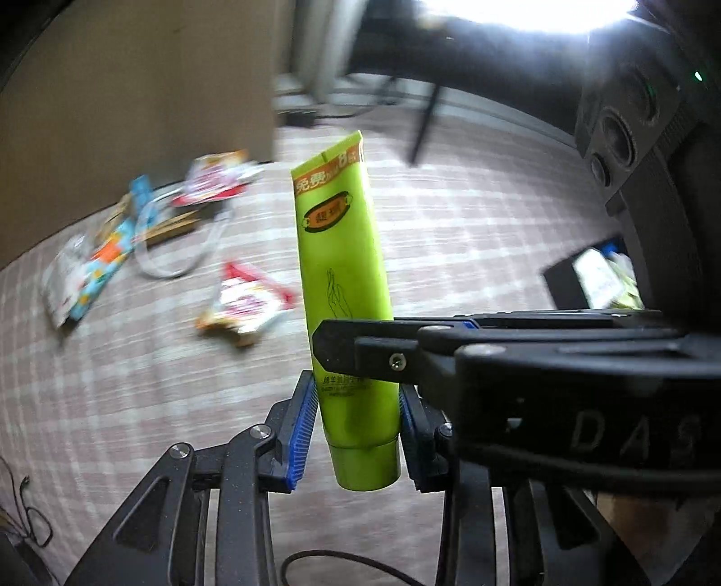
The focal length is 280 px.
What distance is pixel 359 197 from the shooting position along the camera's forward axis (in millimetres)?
94

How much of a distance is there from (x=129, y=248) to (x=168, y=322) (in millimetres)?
72

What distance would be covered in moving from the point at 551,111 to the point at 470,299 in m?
0.57

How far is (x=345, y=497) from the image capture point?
135mm

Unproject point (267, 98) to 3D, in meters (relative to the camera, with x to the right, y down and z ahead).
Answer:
(-0.073, -0.164, 0.167)

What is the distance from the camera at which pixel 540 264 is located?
233mm

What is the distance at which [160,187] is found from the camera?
0.591 feet

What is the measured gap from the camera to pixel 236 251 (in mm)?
165

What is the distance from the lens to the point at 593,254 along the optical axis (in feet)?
0.70

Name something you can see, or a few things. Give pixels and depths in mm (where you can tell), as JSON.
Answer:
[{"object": "cardboard", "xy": [135, 113]}, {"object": "white cable", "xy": [159, 272]}, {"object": "dark box", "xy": [590, 280], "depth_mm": 210}, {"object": "checked cloth", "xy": [473, 235], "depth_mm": 218}]

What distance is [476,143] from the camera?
0.884 ft

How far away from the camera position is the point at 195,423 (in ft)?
0.42

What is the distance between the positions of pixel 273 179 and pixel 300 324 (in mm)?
114

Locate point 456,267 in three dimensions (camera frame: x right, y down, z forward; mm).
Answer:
(74, -27, 202)

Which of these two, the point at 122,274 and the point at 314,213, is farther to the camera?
the point at 122,274

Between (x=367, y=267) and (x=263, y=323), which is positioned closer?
(x=367, y=267)

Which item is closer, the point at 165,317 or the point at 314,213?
the point at 314,213

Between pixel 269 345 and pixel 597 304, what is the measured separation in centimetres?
29.8
